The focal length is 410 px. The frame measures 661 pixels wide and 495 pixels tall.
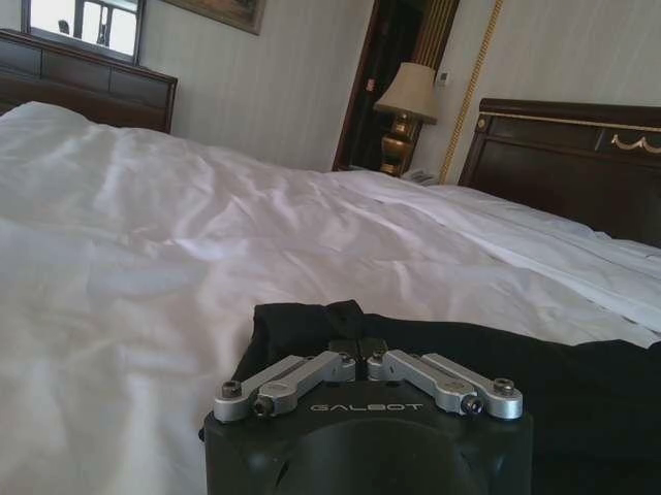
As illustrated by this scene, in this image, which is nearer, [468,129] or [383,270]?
[383,270]

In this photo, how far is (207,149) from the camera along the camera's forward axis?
1.43 m

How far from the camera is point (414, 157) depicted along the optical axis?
2.94 m

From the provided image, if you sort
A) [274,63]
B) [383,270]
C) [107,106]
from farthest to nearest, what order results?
[274,63] → [107,106] → [383,270]

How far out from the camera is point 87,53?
251.1 centimetres

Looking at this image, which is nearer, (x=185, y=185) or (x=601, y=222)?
(x=185, y=185)

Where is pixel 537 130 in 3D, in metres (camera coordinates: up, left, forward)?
(0.626, -1.050, 2.068)

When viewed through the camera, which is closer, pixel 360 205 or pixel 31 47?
pixel 360 205

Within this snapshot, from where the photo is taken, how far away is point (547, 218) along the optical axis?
170.2 cm

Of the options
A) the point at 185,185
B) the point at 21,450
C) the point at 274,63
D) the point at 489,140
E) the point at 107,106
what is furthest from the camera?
the point at 274,63

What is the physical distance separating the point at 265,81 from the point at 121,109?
1.26 m

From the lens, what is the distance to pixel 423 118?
8.725ft

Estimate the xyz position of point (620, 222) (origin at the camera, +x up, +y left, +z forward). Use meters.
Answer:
(0.129, -1.218, 1.707)

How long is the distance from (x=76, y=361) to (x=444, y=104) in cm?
283.4

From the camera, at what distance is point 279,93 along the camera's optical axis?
3.56 metres

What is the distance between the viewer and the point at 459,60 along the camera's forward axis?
263.6 centimetres

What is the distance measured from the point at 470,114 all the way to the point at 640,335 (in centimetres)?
215.9

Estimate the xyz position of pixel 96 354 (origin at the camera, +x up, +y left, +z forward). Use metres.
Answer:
(-0.065, 0.150, 0.257)

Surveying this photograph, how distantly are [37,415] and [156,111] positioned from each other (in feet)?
9.73

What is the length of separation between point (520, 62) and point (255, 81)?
83.34 inches

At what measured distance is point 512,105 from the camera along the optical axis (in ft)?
7.13

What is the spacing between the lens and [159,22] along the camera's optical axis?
3.00 metres

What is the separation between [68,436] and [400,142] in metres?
2.71
